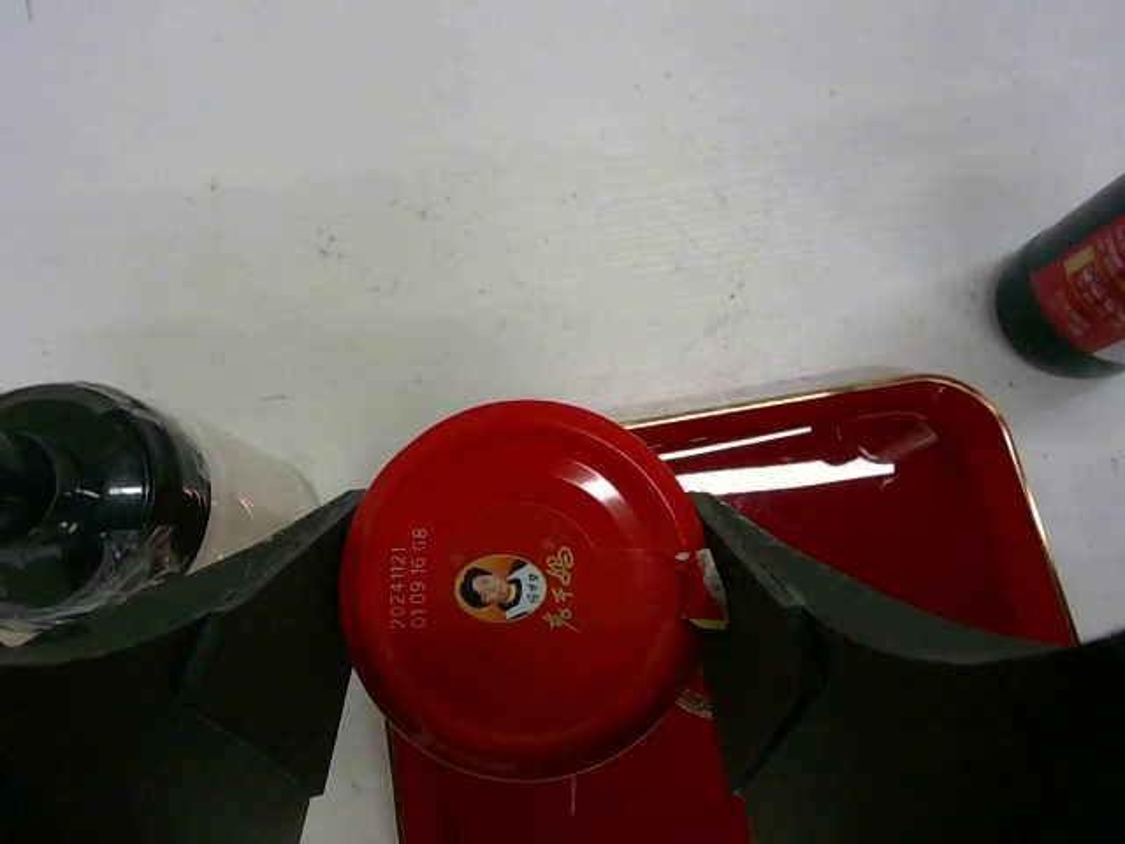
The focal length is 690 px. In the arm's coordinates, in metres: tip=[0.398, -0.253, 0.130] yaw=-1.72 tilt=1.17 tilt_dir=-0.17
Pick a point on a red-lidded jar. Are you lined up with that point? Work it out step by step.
Red-lidded jar: pixel (524, 544)
Where the gripper would land, going straight down: (527, 508)
Error right in the picture ≈ -0.001 m
Error up in the picture ≈ -0.012 m
Picture right, in the arm's axes = (cos(yaw), sin(yaw)) = (cos(-1.72), sin(-1.72)) = (-0.149, -0.989)
Picture up, in the arm's axes = (-sin(yaw), cos(yaw)) = (0.989, -0.149)
Move = error right × picture right + error up × picture up = -0.001 × (-0.149, -0.989) + (-0.012) × (0.989, -0.149) = (-0.012, 0.003) m
Target = tip + move = (0.398, -0.253) + (-0.012, 0.003) = (0.386, -0.250) m
Distance to move = √((-0.012)² + 0.003²) = 0.012 m
Lined up (within 0.02 m)? 0.012 < 0.02, so yes
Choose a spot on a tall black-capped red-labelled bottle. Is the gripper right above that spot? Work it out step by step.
Tall black-capped red-labelled bottle: pixel (1060, 289)
Where the gripper would land, going straight down: (527, 508)
Error right in the picture ≈ 0.196 m
Error up in the picture ≈ 0.093 m
Picture right, in the arm's axes = (cos(yaw), sin(yaw)) = (cos(-1.72), sin(-1.72)) = (-0.149, -0.989)
Picture up, in the arm's axes = (-sin(yaw), cos(yaw)) = (0.989, -0.149)
Move = error right × picture right + error up × picture up = 0.196 × (-0.149, -0.989) + 0.093 × (0.989, -0.149) = (0.063, -0.208) m
Target = tip + move = (0.398, -0.253) + (0.063, -0.208) = (0.461, -0.461) m
Distance to move = √(0.063² + (-0.208)²) = 0.217 m
Lined up (within 0.02 m)? 0.217 ≥ 0.02, so no
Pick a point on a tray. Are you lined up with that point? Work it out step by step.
Tray: pixel (892, 479)
Where the gripper would land, going straight down: (527, 508)
Error right in the picture ≈ 0.143 m
Error up in the picture ≈ 0.031 m
Picture right, in the arm's axes = (cos(yaw), sin(yaw)) = (cos(-1.72), sin(-1.72)) = (-0.149, -0.989)
Picture up, in the arm's axes = (-sin(yaw), cos(yaw)) = (0.989, -0.149)
Move = error right × picture right + error up × picture up = 0.143 × (-0.149, -0.989) + 0.031 × (0.989, -0.149) = (0.009, -0.146) m
Target = tip + move = (0.398, -0.253) + (0.009, -0.146) = (0.407, -0.399) m
Distance to move = √(0.009² + (-0.146)²) = 0.146 m
Lined up (within 0.02 m)? 0.146 ≥ 0.02, so no
